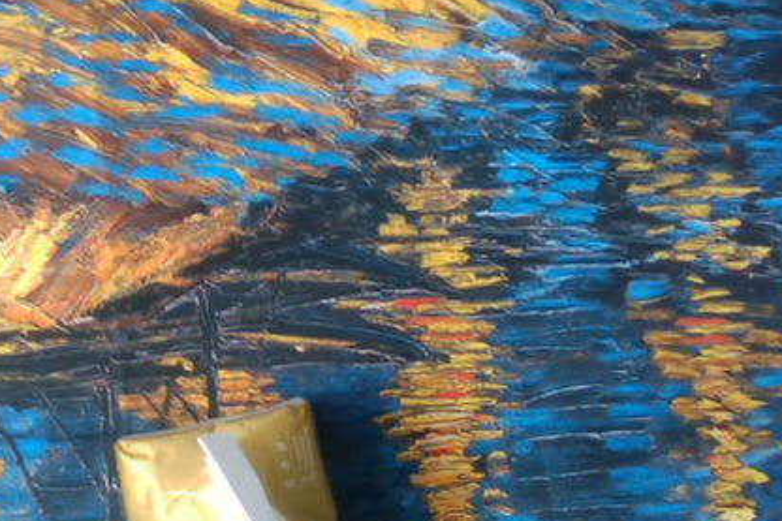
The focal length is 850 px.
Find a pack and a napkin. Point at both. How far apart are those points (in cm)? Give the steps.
Pack: at (177, 510), depth ≈ 36.2 cm
Napkin: at (249, 489), depth ≈ 31.9 cm
Offset in the image plane ≈ 3.8 cm
Depth offset = 36.2 - 31.9 = 4.3 cm
Total distance = √(offset in the image plane² + depth offset²) = √(3.8² + 4.3²) = 5.7 cm
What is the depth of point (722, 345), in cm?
43.8
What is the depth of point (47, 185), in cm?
43.4
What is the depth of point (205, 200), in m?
0.437
